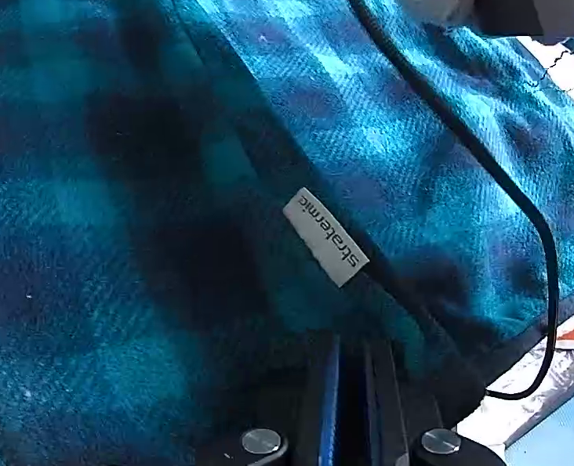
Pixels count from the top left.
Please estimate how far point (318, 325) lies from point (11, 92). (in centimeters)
Roughly 13.4 cm
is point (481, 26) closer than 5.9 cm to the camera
No
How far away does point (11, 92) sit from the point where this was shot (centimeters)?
Roughly 14.8 cm
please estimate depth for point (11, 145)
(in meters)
Roughly 0.138 m
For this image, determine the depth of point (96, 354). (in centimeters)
Roughly 11.9 cm
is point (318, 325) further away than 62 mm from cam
Yes
